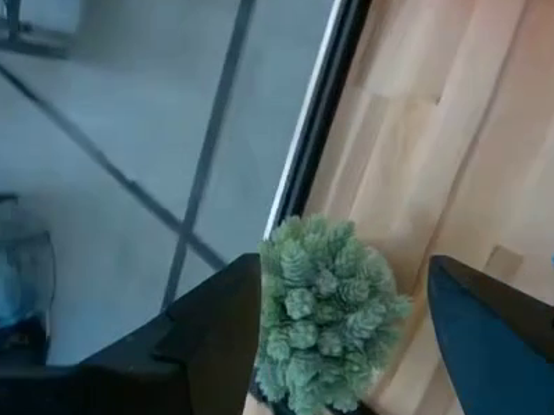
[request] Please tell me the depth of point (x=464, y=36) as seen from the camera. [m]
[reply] about 0.346 m
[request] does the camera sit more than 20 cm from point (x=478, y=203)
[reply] yes
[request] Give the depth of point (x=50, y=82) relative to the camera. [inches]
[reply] about 111.8 in
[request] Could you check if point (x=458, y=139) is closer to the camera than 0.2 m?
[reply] no
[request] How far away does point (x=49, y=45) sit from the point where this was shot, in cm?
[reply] about 266.4 cm
